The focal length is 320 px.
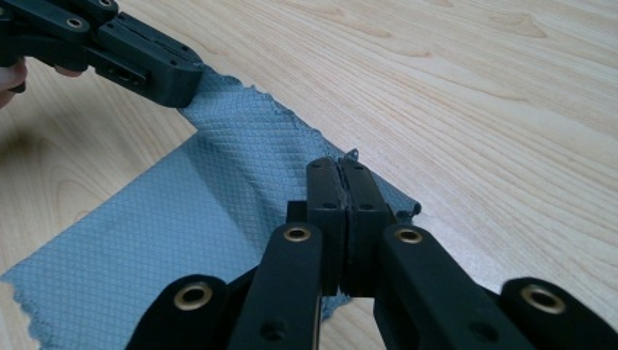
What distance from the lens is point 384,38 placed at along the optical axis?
225 millimetres

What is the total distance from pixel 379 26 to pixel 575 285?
0.194 m

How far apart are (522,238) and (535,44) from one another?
14.2cm

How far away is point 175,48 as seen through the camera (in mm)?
139

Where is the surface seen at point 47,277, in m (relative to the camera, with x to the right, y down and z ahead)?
(-0.127, 0.050, 0.153)

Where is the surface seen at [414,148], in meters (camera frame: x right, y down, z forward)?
(0.057, -0.014, 0.171)

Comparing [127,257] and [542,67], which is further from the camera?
[542,67]

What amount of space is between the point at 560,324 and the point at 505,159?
0.132 m

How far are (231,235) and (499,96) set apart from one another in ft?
0.555

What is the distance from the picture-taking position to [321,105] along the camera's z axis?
0.196m

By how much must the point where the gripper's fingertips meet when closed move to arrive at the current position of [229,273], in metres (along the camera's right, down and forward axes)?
(-0.042, 0.035, 0.021)

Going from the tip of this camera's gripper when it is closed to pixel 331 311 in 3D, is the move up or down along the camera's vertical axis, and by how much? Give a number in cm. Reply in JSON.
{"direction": "down", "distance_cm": 5.0}

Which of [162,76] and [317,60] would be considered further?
[317,60]

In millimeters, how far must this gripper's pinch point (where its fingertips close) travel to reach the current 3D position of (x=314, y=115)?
90

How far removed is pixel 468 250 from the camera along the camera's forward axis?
0.455 feet

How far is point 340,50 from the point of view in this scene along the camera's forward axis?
0.223 m

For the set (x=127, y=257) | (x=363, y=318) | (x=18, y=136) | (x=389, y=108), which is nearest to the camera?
(x=363, y=318)

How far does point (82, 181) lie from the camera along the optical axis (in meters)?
0.184

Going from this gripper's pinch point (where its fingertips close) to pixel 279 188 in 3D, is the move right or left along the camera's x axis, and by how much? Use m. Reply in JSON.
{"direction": "left", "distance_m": 0.019}

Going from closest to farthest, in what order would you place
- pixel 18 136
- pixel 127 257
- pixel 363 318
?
pixel 363 318, pixel 127 257, pixel 18 136

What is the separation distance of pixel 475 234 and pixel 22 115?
0.297 metres

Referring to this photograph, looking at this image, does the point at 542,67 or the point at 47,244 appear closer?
the point at 47,244

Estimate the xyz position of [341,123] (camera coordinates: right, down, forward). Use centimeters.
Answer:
(2.0, -3.0, 18.6)

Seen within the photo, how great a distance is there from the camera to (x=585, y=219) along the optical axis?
0.141 m

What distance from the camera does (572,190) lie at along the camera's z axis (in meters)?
0.148

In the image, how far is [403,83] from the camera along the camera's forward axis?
0.199 meters

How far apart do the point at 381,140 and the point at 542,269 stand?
9.3 cm
